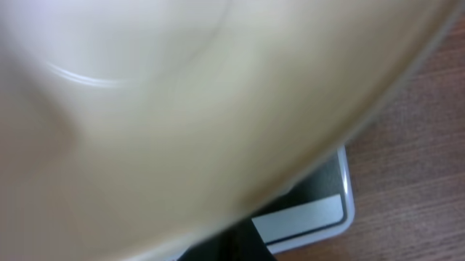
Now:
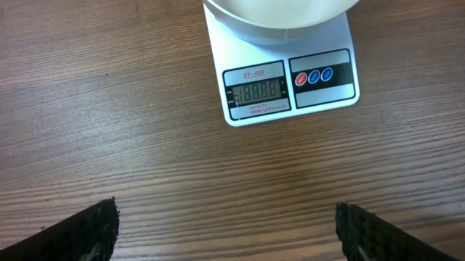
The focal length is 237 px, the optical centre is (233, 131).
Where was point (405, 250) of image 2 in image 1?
on the gripper
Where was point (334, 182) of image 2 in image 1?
out of view
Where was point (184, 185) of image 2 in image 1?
out of view
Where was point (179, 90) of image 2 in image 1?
out of view
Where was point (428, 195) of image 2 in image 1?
out of view
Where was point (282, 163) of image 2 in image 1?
out of view
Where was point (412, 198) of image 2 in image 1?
out of view
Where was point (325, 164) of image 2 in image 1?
out of view
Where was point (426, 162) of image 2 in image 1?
out of view
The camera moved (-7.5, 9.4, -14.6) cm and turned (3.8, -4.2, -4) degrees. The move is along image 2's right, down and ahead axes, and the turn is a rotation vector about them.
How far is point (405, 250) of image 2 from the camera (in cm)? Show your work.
Match in image 1: it moves with the camera, so can't triangulate
Depth by eye ~ 6.2 cm
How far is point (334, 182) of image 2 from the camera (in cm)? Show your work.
Match in image 1: out of view, so can't triangulate
Depth by eye ~ 27.1 cm
